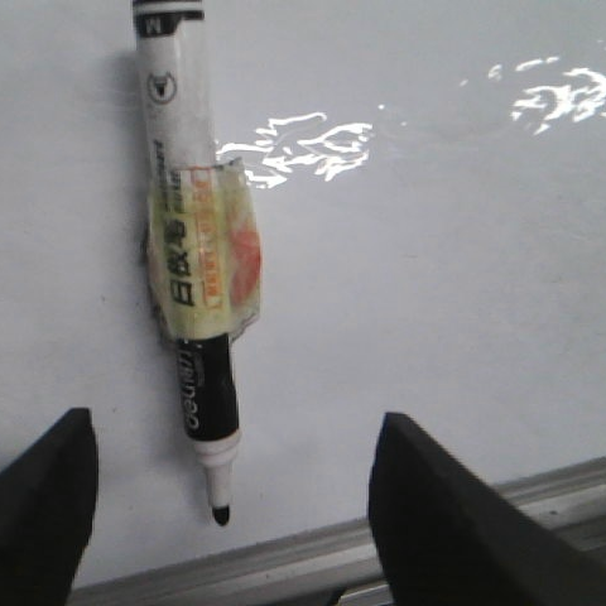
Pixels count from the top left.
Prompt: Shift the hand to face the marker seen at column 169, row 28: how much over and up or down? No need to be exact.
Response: 0 inches to the left, 3 inches up

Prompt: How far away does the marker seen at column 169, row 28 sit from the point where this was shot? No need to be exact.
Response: ~5 inches

